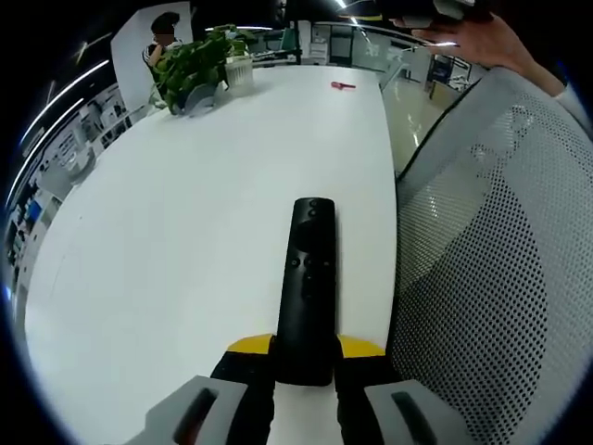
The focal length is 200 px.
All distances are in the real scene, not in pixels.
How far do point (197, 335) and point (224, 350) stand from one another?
27mm

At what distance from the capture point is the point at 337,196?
0.202 meters

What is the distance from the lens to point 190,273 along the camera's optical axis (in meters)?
0.155

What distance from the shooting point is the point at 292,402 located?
9.8 cm

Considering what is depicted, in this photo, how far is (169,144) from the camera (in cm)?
31.4

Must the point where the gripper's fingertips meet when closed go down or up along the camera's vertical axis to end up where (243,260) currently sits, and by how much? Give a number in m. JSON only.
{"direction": "up", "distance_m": 0.030}

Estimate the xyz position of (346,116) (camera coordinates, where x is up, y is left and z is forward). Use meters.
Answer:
(0.245, -0.080, 0.335)

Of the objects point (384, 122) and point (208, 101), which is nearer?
point (384, 122)

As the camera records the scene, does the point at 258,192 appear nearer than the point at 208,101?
Yes

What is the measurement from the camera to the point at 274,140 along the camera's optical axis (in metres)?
0.276

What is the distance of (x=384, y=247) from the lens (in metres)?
0.163

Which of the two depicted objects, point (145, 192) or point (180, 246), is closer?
point (180, 246)

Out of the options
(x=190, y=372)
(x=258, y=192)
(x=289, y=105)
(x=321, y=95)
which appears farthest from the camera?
(x=321, y=95)

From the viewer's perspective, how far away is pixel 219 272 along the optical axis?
15.6 centimetres

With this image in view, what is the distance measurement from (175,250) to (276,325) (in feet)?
0.420

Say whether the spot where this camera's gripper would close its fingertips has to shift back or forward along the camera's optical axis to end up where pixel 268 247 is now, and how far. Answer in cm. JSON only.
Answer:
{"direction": "forward", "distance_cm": 4.5}

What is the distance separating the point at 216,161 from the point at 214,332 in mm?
230

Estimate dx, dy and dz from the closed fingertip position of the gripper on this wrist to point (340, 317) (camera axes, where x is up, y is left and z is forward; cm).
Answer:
(-0.7, -2.7, 0.8)

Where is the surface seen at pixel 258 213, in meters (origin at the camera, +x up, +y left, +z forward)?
(0.024, 0.048, 0.191)

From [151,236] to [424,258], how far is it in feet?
0.961

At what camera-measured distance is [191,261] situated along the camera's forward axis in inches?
6.33

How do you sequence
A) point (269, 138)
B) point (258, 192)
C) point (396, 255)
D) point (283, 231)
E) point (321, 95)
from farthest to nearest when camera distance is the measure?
point (321, 95) > point (269, 138) > point (258, 192) > point (283, 231) > point (396, 255)

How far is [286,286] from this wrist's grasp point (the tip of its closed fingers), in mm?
21

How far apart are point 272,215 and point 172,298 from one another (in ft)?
0.413

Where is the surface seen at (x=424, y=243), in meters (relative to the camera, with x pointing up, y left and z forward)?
(-0.005, -0.113, 0.163)

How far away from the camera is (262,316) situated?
0.136m

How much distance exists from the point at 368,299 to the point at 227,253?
125 millimetres
